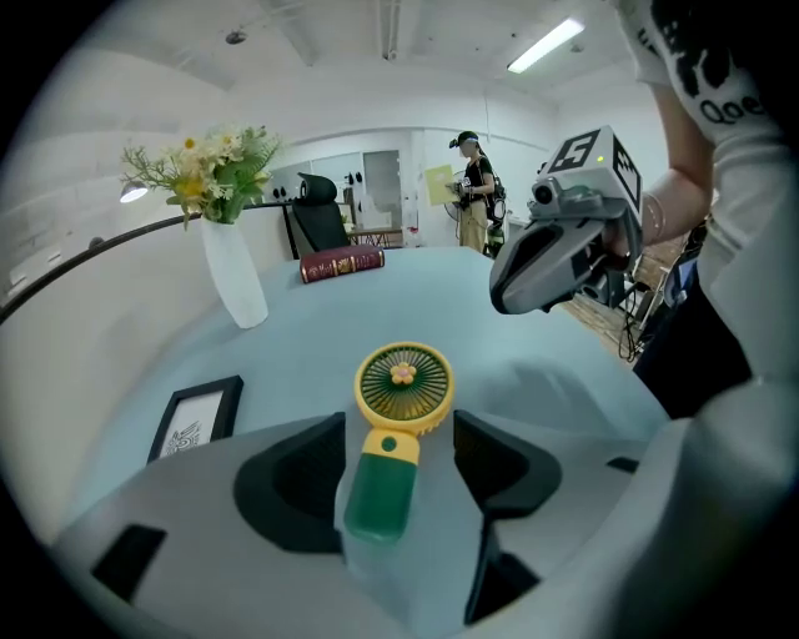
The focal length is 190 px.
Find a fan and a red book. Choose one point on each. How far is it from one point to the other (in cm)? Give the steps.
Fan: pixel (403, 382), depth: about 13.9 cm
Red book: pixel (331, 262), depth: about 45.2 cm
Difference in the image plane: about 26.5 cm
Depth difference = 45.2 - 13.9 = 31.3 cm
Distance = sqrt(difference in the image plane^2 + depth difference^2) = sqrt(26.5^2 + 31.3^2) = 41.0 cm
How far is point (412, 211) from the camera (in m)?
3.601
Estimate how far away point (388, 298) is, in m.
0.344
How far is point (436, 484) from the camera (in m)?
0.105
